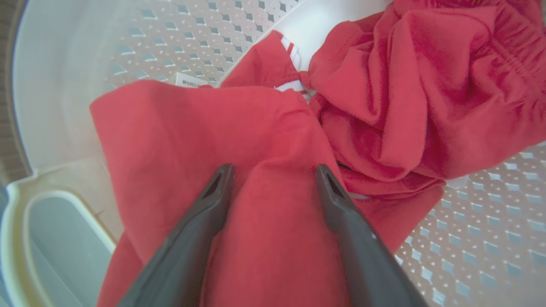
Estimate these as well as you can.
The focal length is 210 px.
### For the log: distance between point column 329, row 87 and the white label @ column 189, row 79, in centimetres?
Roughly 12.4 cm.

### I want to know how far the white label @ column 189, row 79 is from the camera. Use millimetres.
The white label @ column 189, row 79 sits about 179 mm away.

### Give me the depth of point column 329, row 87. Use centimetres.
About 12.2 cm from the camera.

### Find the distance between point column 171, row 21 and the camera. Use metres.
It's about 0.126 m away.

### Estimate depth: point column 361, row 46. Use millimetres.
126 mm from the camera.

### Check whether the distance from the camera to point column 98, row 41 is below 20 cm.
Yes.

